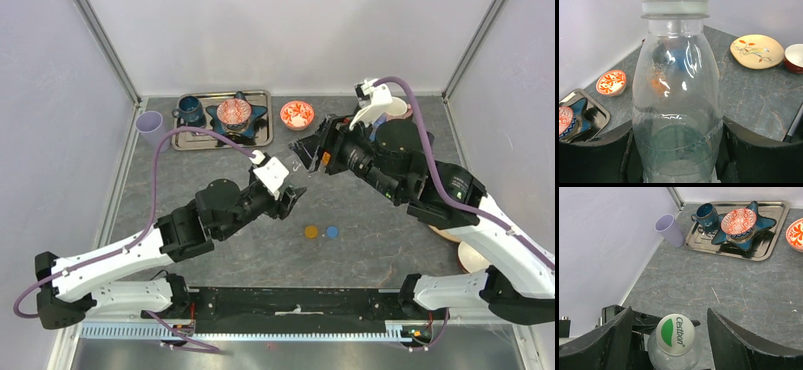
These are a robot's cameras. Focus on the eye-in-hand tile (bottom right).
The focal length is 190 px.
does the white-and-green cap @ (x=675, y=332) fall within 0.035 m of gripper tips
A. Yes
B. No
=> A.
